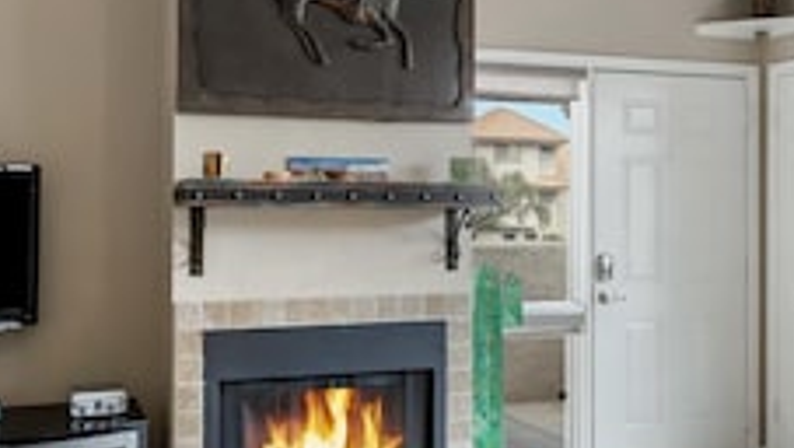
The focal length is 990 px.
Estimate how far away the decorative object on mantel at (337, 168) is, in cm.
349.7
